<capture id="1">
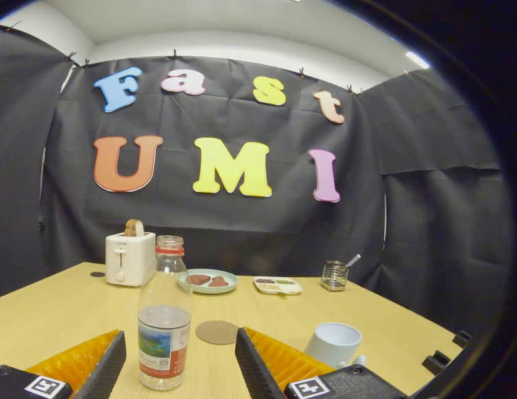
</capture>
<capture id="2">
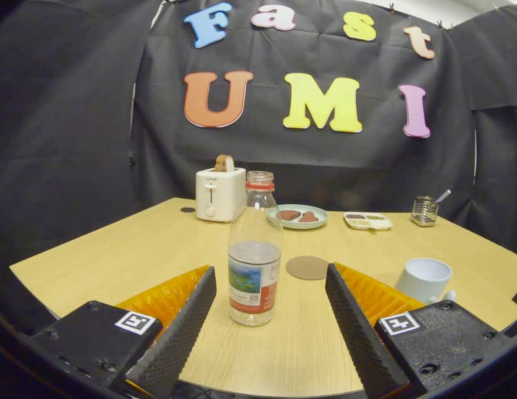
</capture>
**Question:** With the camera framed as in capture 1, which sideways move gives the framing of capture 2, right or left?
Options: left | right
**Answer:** left

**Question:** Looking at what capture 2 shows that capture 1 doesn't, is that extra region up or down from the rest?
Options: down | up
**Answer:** down

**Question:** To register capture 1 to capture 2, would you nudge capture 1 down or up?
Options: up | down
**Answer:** up

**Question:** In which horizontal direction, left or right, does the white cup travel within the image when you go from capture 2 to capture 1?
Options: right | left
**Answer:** left

